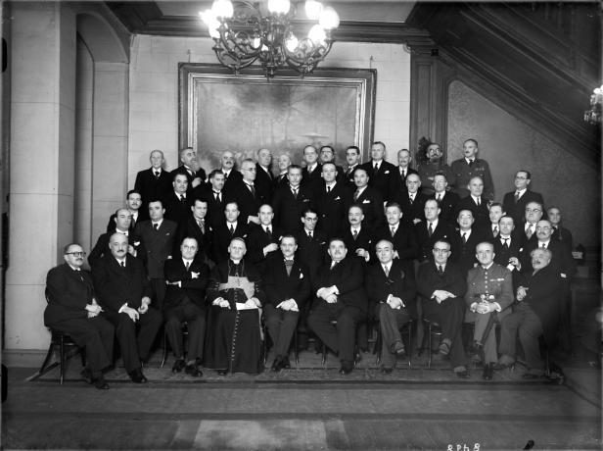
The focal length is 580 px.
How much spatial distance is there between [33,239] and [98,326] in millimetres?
1082

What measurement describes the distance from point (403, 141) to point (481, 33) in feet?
6.02

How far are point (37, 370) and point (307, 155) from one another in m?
3.47

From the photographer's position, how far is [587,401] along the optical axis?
437 centimetres

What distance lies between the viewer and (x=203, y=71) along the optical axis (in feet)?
25.6

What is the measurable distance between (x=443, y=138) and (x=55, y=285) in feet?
17.4

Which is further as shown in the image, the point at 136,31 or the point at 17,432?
the point at 136,31

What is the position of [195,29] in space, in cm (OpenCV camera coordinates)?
(-140, -258, 772)

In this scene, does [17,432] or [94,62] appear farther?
[94,62]

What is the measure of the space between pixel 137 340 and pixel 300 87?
168 inches

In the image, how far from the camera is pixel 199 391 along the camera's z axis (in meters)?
4.52

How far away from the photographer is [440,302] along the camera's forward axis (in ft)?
17.2

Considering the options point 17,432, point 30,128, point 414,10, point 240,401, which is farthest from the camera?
point 414,10

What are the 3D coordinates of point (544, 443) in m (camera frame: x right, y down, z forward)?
(1.50, 1.34, 3.60)

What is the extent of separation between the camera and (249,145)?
790cm

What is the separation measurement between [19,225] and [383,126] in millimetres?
4753

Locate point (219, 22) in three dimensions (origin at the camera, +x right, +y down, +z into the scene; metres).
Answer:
(-0.63, -1.58, 4.54)

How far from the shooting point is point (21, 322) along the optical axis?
5.20m

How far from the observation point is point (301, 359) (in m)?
5.45

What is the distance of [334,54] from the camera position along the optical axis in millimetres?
7910

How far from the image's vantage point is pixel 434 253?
5.50 m

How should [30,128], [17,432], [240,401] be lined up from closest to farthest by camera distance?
[17,432] < [240,401] < [30,128]

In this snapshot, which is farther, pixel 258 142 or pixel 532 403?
pixel 258 142
